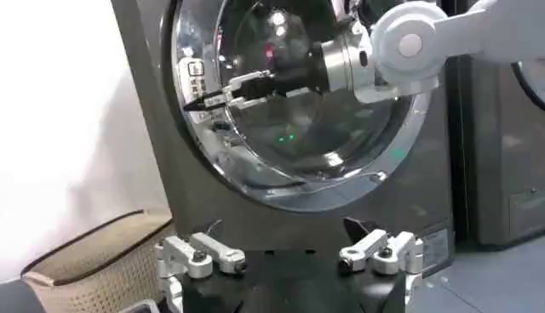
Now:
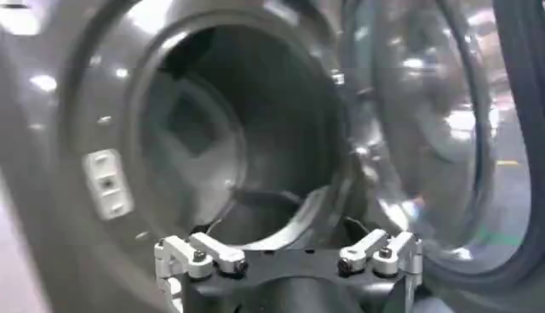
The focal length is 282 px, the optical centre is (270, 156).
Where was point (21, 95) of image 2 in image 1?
[143, 31]
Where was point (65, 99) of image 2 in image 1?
[166, 34]
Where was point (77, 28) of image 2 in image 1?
out of view
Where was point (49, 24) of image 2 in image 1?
out of view
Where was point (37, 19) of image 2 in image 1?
out of view
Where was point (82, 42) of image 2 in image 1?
out of view
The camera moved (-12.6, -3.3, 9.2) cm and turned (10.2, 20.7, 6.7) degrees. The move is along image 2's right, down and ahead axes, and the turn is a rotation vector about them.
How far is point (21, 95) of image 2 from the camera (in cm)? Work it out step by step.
In image 1: (143, 31)
Lens distortion: small
Corrected for the turn = (143, 31) rotated by (-10.2, -20.7, -6.7) degrees = (-11, 87)
Shift in x = -11 - 21 = -32 px
Pixels from centre = -11 - 270 = -281 px
Depth = (focal length · move right - pixels from centre · move ahead) / shift = (282 · (-12.6) - (-281) · 9.2) / (-32) = (-3553.2 - (-2585.2)) / (-32) = -968 / (-32) = 30.2 cm
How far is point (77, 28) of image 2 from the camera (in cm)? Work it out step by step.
In image 1: out of view, so can't triangulate
Estimated depth ≈ 31.7 cm
